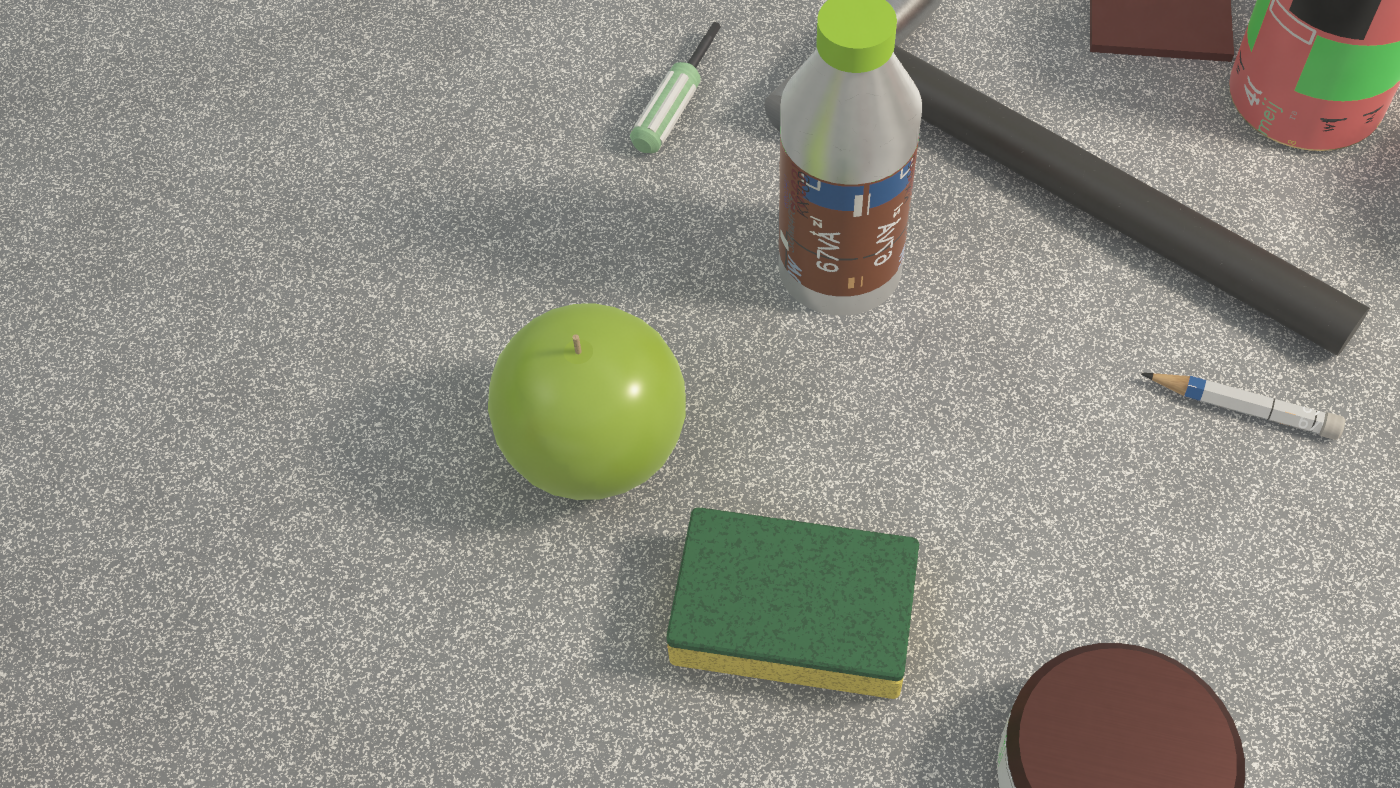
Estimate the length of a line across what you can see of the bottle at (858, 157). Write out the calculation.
Real size ~ 5.5 cm
Endpoints: (780, 156), (915, 158)
Size in pixels = sqrt((915 - 780)**2 + (158 - 156)**2) = 135 px
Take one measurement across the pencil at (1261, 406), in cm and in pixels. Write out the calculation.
Real size ~ 8.5 cm
Endpoints: (1141, 374), (1343, 429)
Size in pixels = sqrt((1343 - 1141)**2 + (429 - 374)**2) = 209 px
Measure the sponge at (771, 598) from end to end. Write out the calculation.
Real size ~ 9.1 cm
Endpoints: (676, 585), (910, 619)
Size in pixels = sqrt((910 - 676)**2 + (619 - 585)**2) = 236 px
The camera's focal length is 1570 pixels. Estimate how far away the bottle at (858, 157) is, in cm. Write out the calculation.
Depth = focal length * real size / size in pixels = 1570 * 5.5 / 135 = 64.0 cm
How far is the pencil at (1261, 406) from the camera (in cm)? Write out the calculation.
Depth = focal length * real size / size in pixels = 1570 * 8.5 / 209 = 63.9 cm
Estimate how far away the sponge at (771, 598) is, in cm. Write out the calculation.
Depth = focal length * real size / size in pixels = 1570 * 9.1 / 236 = 60.5 cm
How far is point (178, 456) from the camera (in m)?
0.685
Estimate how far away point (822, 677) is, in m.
0.607
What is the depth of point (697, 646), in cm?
60.3
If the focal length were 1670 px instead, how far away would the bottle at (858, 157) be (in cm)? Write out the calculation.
Depth = focal length * real size / size in pixels = 1670 * 5.5 / 135 = 68.0 cm
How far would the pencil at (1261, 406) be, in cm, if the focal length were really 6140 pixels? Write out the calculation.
Depth = focal length * real size / size in pixels = 6140 * 8.5 / 209 = 249.7 cm
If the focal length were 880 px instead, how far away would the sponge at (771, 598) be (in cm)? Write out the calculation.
Depth = focal length * real size / size in pixels = 880 * 9.1 / 236 = 33.9 cm
